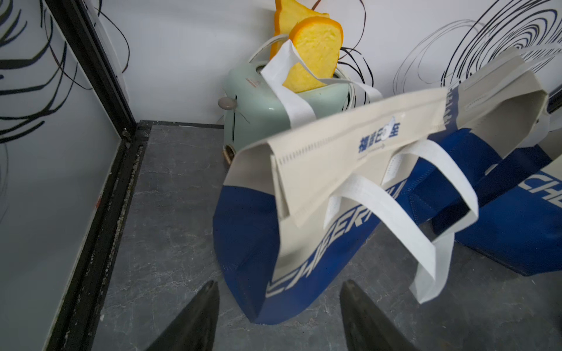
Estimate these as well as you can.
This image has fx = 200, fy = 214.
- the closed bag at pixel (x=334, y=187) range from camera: 11 cm
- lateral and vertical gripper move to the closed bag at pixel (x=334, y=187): 3 cm right; 4 cm up
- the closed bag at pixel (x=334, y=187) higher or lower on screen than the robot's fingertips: higher
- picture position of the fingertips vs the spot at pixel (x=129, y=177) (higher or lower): lower
